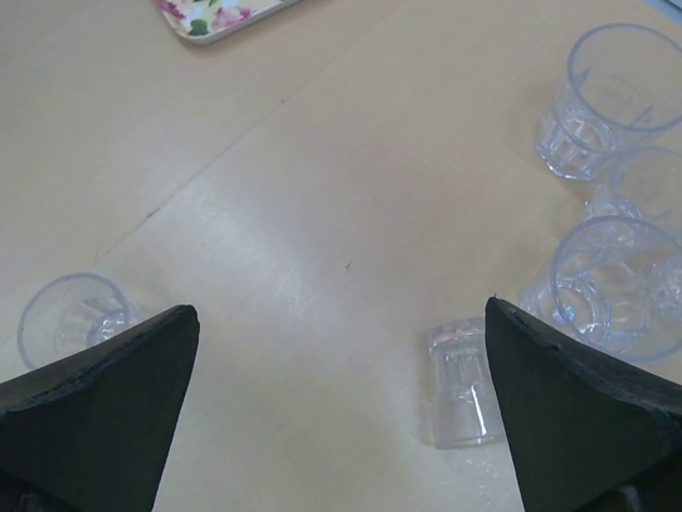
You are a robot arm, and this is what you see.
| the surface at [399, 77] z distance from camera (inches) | 16.4 |
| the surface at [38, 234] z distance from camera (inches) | 15.1 |
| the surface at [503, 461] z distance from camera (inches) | 12.8 |
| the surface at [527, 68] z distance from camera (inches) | 16.4 |
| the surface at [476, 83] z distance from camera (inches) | 16.3 |
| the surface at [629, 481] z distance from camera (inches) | 2.7 |
